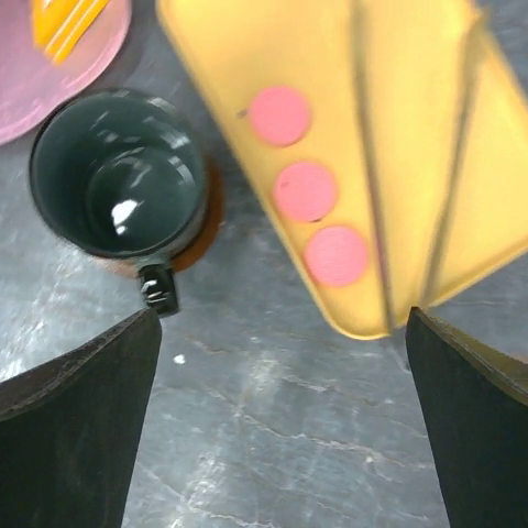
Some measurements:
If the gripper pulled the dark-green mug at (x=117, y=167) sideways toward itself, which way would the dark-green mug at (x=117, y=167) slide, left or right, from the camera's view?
right
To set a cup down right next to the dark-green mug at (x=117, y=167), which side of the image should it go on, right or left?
left
